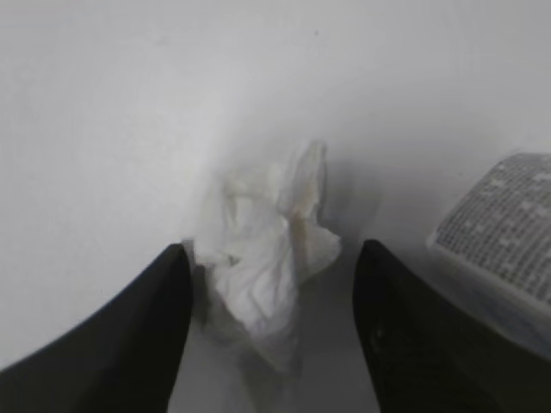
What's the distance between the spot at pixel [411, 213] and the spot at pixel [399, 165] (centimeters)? approx 1.4 cm
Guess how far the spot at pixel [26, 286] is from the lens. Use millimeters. Roughly 117 mm.
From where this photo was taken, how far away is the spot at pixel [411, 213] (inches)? 4.7 in.
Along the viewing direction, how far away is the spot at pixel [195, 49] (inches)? 4.5 in.
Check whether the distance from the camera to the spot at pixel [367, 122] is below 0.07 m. No
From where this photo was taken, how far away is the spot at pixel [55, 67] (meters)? The spot at pixel [55, 67] sits about 0.114 m away.
